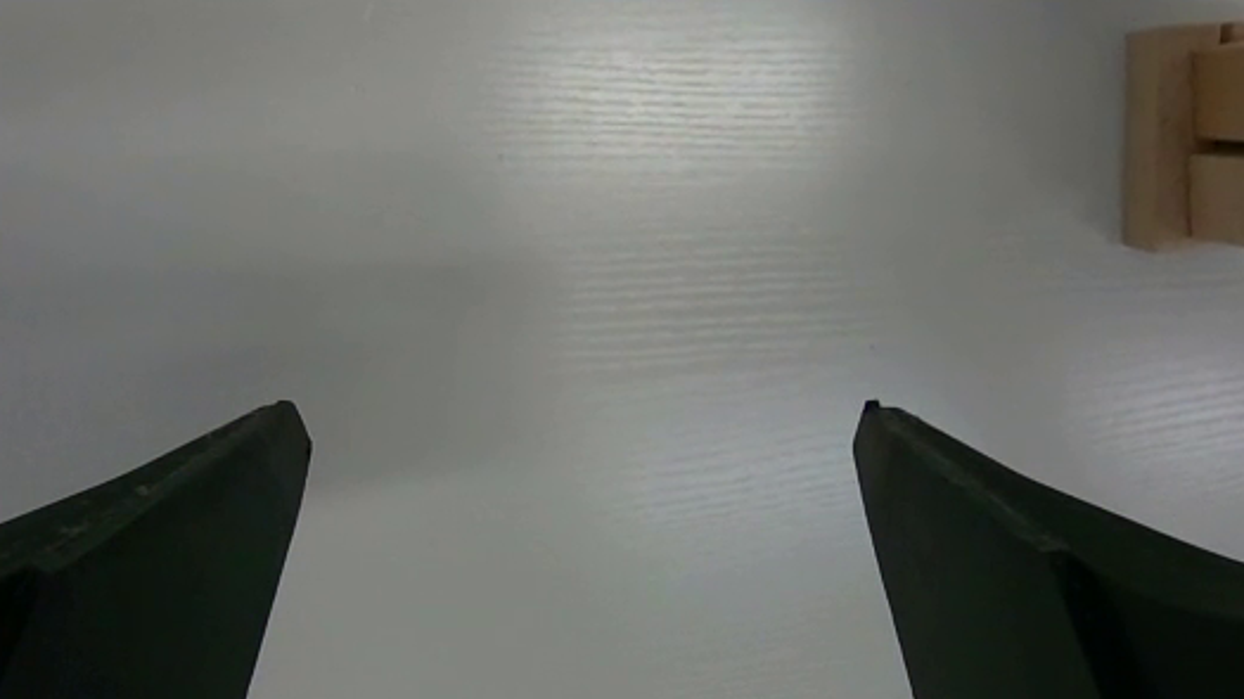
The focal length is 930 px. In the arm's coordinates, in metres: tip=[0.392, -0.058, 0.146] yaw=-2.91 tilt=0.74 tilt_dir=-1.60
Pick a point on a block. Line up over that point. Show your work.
Block: at (1238, 186)
Going straight down, the gripper lands at: (489, 296)
Offset right in the picture ≈ 0.238 m
Offset up in the picture ≈ 0.031 m
Picture right, in the arm's axes = (cos(yaw), sin(yaw)) = (cos(-2.91), sin(-2.91)) = (-0.973, -0.230)
Picture up, in the arm's axes = (-sin(yaw), cos(yaw)) = (0.230, -0.973)
Move = offset right × picture right + offset up × picture up = 0.238 × (-0.973, -0.230) + 0.031 × (0.230, -0.973) = (-0.224, -0.085) m
Goal = tip + move = (0.392, -0.058) + (-0.224, -0.085) = (0.168, -0.143) m
Distance to move = √((-0.224)² + (-0.085)²) = 0.240 m
Already lined up (within 0.02 m)? 0.240 ≥ 0.02, so no
